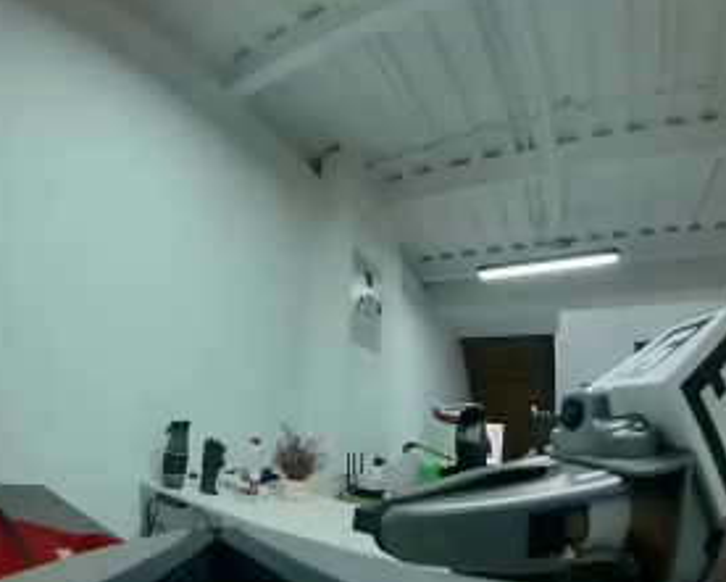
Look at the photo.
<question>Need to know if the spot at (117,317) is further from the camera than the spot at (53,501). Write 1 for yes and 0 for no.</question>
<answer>1</answer>
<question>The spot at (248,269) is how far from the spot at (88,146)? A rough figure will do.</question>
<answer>About 0.9m</answer>
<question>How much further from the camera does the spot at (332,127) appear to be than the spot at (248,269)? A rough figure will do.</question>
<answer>About 0.7m</answer>
